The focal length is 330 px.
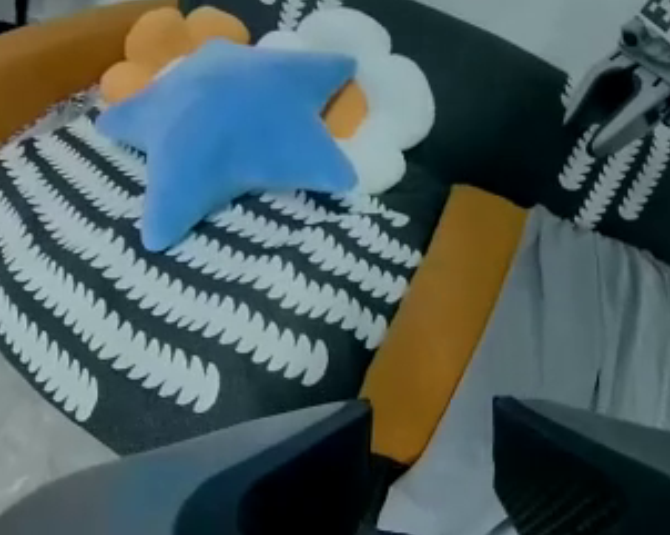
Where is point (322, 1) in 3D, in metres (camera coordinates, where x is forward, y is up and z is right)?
(0.514, 0.477, -0.048)

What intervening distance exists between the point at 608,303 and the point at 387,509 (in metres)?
0.287

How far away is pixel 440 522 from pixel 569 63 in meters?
0.696

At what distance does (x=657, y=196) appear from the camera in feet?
1.391

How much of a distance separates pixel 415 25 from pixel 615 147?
1.371 ft

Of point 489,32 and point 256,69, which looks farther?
point 489,32

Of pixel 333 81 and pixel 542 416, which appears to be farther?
pixel 333 81

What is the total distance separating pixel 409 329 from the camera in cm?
30.1

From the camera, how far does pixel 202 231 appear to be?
414 mm

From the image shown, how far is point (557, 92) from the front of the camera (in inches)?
17.01

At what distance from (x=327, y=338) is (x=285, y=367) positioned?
0.050 m

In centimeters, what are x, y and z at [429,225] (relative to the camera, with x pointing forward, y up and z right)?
(49.8, 6.4, 14.3)

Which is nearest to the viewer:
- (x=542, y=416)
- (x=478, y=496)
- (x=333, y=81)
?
(x=542, y=416)

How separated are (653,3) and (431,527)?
1.658 ft

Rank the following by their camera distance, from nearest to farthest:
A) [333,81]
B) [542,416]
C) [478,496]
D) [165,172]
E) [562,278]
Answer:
[542,416] → [478,496] → [562,278] → [165,172] → [333,81]

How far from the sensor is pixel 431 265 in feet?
1.165

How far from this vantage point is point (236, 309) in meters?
0.343

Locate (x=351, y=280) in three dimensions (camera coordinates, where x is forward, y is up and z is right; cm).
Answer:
(39.8, -1.6, 1.9)

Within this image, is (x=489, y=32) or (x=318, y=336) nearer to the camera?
(x=318, y=336)

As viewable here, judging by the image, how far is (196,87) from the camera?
360 millimetres

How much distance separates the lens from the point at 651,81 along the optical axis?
186 mm

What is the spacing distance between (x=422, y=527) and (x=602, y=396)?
18.4cm

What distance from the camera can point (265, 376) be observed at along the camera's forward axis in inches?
12.47
